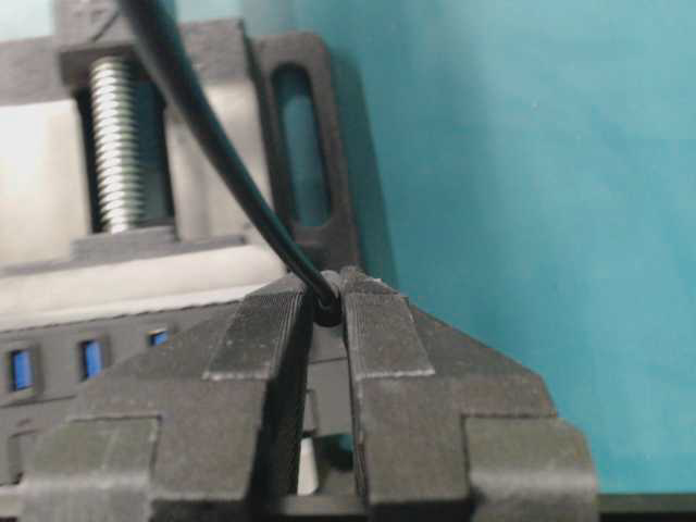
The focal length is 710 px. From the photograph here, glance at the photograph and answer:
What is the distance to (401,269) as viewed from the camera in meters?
0.29

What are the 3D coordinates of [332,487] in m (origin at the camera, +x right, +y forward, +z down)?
(-0.004, 0.261, 0.080)

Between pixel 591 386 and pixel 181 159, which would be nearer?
pixel 181 159

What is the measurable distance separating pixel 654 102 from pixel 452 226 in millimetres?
107

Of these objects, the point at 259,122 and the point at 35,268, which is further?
the point at 259,122

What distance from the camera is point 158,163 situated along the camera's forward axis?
27.6cm

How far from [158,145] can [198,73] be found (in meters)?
0.03

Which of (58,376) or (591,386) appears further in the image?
(591,386)

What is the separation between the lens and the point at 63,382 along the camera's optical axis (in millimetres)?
214

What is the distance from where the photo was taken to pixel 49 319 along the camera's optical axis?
0.718ft

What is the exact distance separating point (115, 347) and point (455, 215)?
0.479ft

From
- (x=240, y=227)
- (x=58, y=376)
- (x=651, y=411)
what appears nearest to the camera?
(x=58, y=376)

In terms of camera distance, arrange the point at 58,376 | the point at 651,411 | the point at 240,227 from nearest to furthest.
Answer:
the point at 58,376, the point at 240,227, the point at 651,411

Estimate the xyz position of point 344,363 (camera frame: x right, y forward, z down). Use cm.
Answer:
(0.0, 22.2, 3.0)

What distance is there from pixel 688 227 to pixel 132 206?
0.23 metres

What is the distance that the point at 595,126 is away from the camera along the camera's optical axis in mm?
304

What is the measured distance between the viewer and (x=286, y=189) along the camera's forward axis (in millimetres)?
282

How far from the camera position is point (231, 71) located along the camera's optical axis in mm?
267

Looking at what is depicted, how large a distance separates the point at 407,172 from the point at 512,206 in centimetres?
4.6

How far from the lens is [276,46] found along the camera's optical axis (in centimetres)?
29.0

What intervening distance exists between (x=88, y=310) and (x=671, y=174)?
0.790 feet

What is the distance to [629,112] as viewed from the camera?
12.05 inches

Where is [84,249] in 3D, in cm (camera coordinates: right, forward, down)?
(-8.4, 22.8, -0.7)
